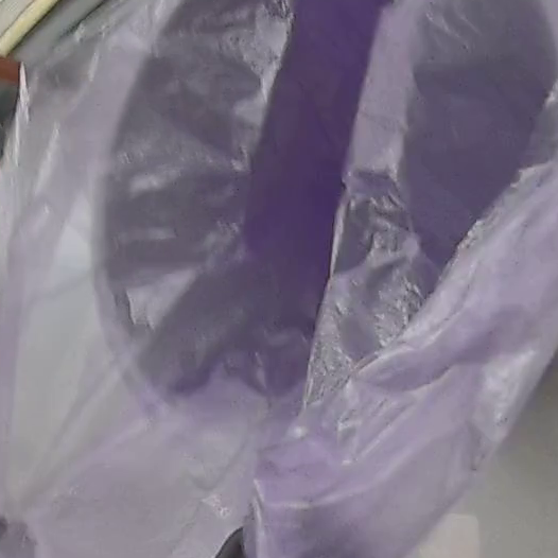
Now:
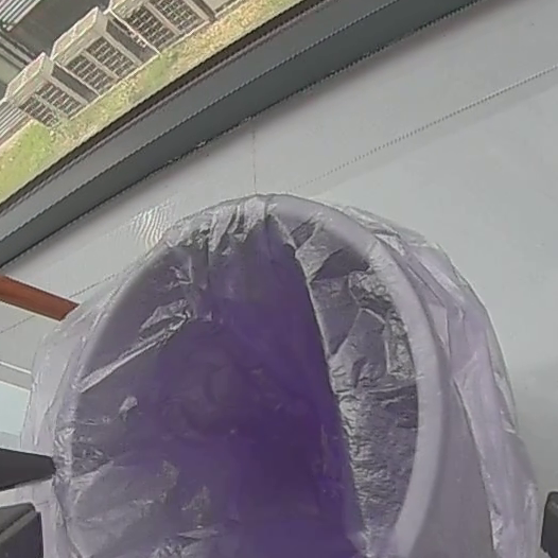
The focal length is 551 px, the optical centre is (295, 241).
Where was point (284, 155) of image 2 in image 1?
out of view
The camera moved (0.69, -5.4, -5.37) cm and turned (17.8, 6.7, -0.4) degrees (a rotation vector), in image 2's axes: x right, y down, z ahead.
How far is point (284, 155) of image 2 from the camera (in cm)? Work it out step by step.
In image 1: out of view, so can't triangulate
Depth by eye ≈ 64.0 cm
